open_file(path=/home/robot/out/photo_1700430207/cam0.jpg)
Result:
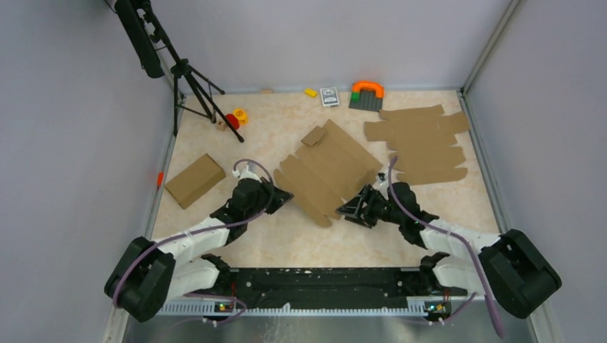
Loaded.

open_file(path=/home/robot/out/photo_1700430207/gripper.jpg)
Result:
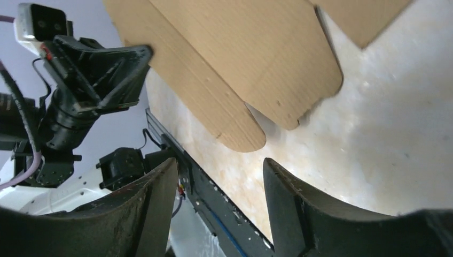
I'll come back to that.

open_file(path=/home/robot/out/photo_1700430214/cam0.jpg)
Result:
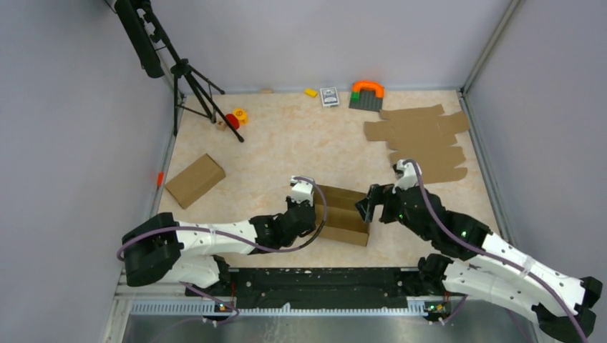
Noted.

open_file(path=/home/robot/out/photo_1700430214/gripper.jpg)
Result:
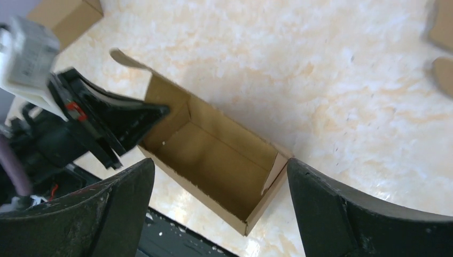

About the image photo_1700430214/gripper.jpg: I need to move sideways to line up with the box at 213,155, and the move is 1.5 centimeters to the left.
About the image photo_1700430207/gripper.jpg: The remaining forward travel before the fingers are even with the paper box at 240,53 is 9.0 centimeters.
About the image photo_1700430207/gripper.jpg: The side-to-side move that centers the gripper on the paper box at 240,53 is 1.6 centimeters to the right.
